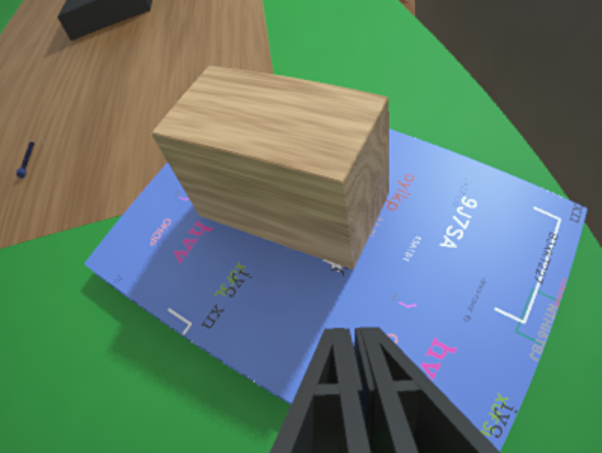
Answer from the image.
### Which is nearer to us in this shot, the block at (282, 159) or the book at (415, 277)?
The block is closer.

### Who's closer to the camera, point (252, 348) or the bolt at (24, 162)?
Looks like point (252, 348).

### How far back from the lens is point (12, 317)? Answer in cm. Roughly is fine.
20 cm.

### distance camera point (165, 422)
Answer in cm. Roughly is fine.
It's about 16 cm away.

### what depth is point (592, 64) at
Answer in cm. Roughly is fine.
The depth is 46 cm.

